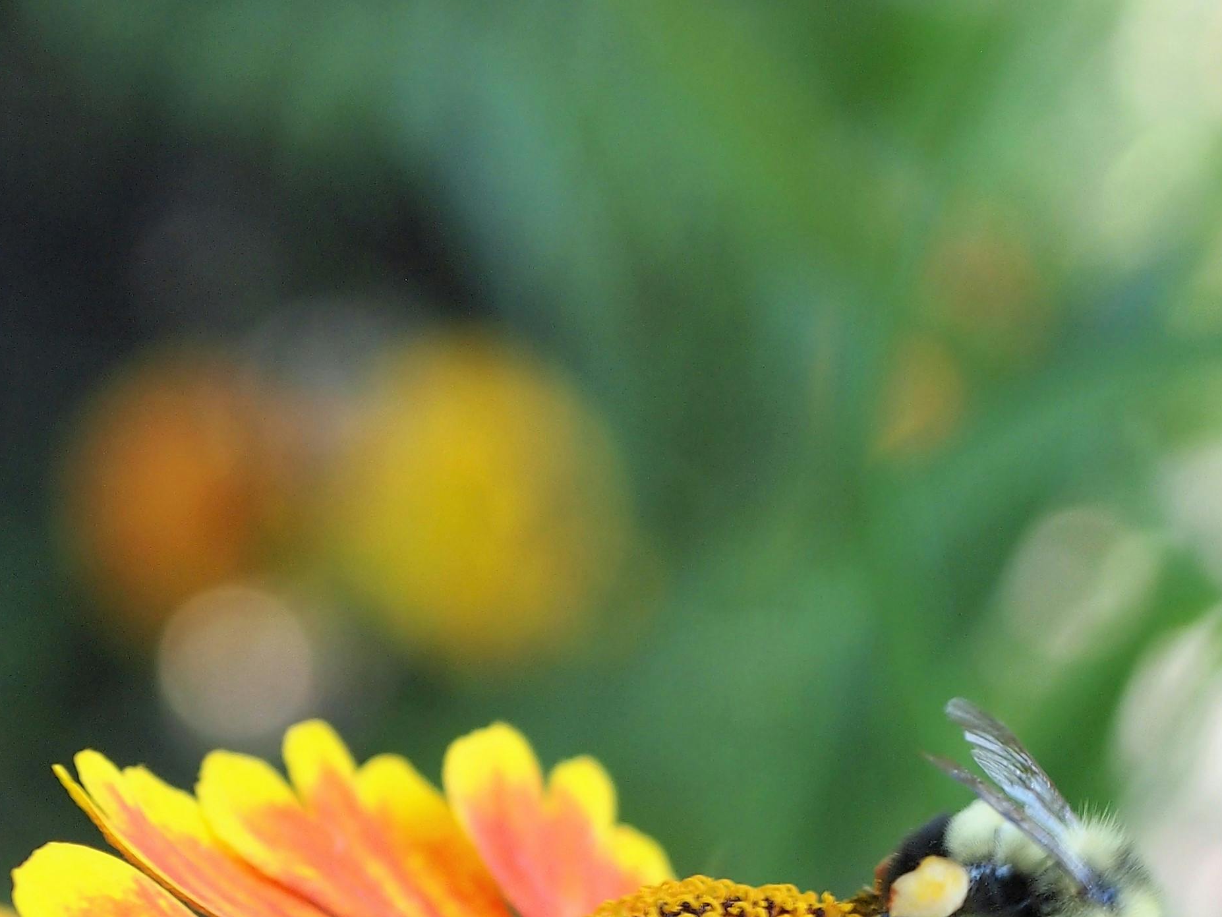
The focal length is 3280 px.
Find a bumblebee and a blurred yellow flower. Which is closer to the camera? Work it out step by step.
Bumblebee: pixel (1025, 892), depth ≈ 12.1 cm
Blurred yellow flower: pixel (473, 501), depth ≈ 29.3 cm
Compare the depths: 12.1 < 29.3
Closer to the camera: bumblebee
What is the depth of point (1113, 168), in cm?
33.6
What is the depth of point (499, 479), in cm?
29.6
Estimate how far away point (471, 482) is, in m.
0.292
